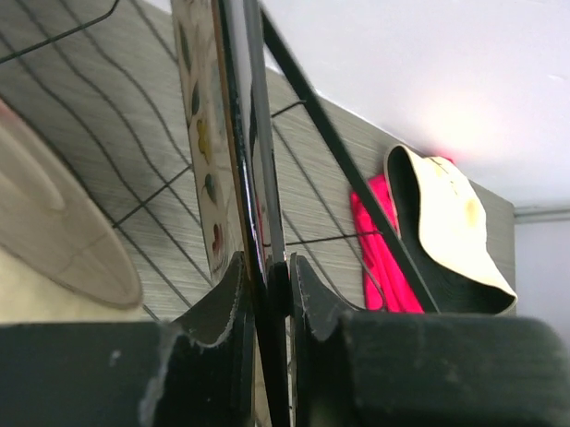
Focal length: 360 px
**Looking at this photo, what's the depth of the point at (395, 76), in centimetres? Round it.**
around 41 centimetres

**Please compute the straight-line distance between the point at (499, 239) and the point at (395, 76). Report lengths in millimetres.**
around 520 millimetres

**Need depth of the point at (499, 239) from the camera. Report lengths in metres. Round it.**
around 0.76 metres

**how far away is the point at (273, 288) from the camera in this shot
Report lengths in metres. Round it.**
around 0.12 metres

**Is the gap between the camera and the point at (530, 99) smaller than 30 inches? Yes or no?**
yes

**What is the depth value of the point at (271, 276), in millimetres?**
around 116 millimetres

